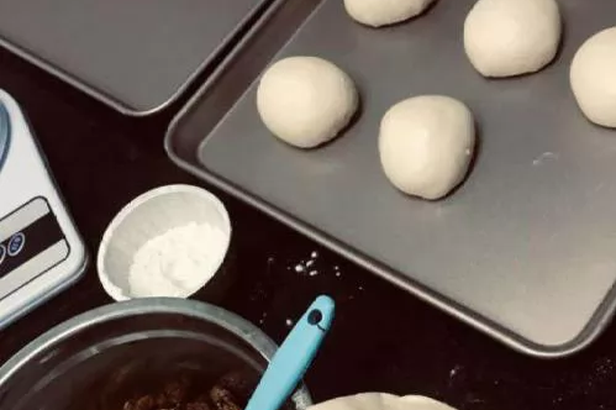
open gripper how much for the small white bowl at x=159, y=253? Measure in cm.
8.3 centimeters
